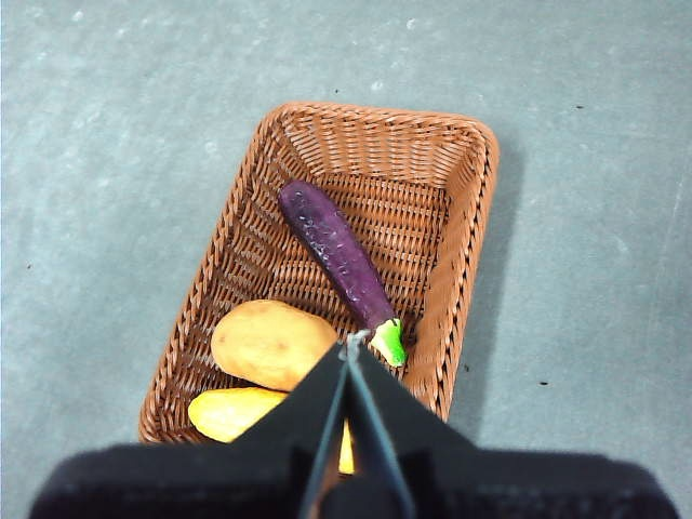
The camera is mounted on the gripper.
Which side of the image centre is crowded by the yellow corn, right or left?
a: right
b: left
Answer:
b
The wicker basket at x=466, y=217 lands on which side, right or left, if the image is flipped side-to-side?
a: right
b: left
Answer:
b
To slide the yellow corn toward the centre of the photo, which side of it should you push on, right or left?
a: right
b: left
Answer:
b
